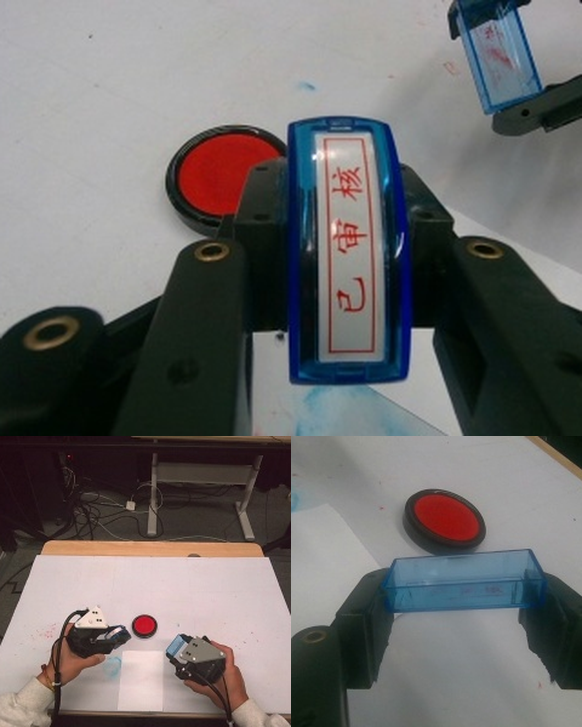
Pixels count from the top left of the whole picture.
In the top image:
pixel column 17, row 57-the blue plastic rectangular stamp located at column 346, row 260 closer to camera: blue plastic rectangular stamp located at column 346, row 260
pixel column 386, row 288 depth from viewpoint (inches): 3.1
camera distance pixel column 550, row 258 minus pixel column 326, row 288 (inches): 4.6
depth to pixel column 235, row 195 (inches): 7.9
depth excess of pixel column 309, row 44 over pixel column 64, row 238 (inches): 3.5
